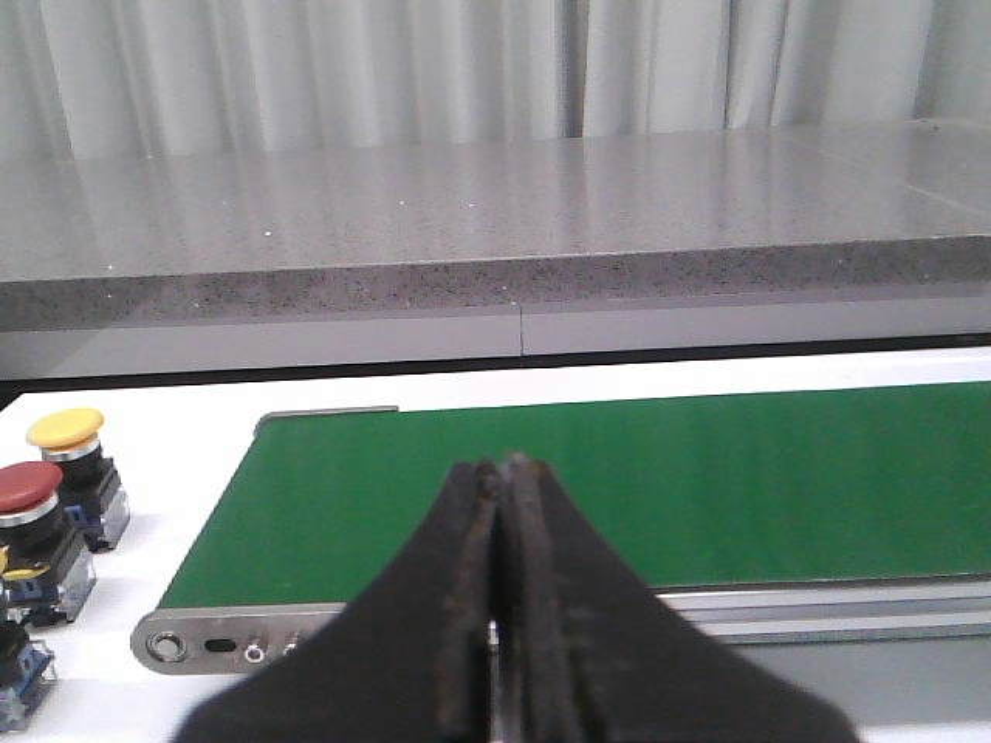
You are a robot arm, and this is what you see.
**Question:** Is the gripper's right side, from the camera's view, the side facing the green belt at <620, 479>?
**Answer:** yes

**Question:** Measuring horizontal pixel position from the image's left edge, is the red button at <27, 489> farther from that edge than the green belt at <620, 479>?
**Answer:** no

